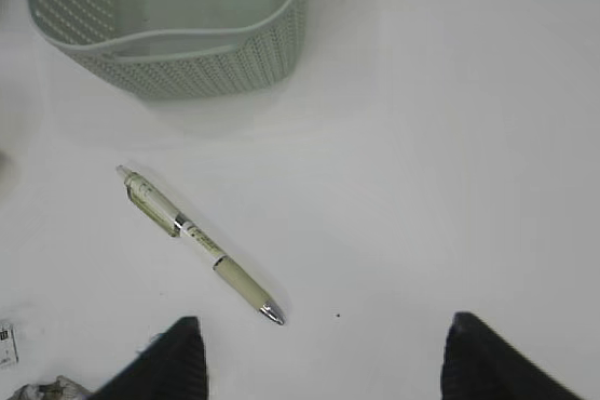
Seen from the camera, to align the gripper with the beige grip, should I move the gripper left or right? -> left
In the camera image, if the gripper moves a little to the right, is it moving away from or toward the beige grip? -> away from
